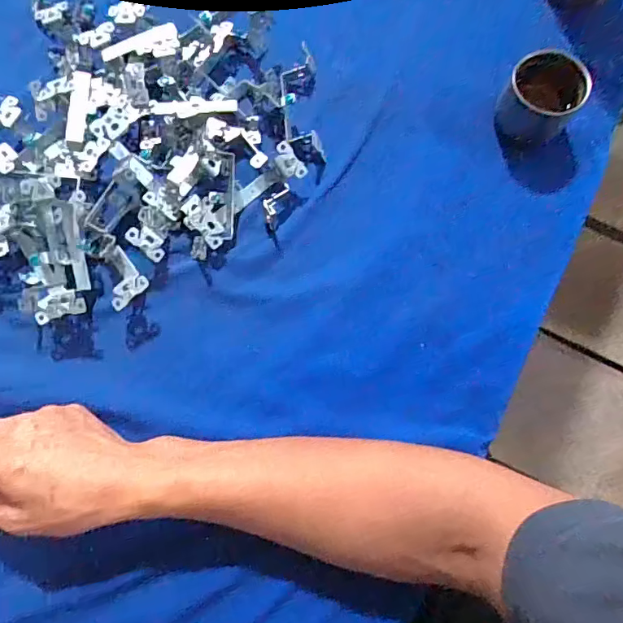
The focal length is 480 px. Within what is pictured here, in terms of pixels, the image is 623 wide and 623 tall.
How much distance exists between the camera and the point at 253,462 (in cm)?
32.0

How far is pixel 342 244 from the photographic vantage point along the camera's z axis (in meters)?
0.429

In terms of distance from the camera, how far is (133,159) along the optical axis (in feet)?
1.326

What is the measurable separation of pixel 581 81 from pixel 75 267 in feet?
1.437

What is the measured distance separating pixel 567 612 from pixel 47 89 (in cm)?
52.1

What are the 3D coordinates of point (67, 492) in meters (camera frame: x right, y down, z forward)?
(-0.157, 0.116, 0.308)

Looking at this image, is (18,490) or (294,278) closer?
(18,490)

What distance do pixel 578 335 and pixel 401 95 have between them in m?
0.920

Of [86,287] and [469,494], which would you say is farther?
[86,287]

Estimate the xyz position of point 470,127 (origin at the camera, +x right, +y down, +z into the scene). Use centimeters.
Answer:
(14.5, -16.8, 43.5)

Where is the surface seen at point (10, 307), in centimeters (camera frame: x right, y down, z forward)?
(-25.3, -0.4, 40.3)

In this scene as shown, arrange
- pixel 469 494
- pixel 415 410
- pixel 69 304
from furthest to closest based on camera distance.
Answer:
pixel 415 410 → pixel 69 304 → pixel 469 494

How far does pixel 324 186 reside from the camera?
42.8 cm

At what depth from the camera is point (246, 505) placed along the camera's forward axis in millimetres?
316

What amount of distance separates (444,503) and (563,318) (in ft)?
3.493

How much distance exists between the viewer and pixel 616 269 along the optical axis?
3.256 ft

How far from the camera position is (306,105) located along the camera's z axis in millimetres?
444

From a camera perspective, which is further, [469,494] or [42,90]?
[42,90]

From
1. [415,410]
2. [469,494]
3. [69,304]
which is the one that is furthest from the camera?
[415,410]

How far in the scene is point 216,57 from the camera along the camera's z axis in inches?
17.46

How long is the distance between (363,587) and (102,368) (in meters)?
0.268

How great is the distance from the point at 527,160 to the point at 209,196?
0.284 m

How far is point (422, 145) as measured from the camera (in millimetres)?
441
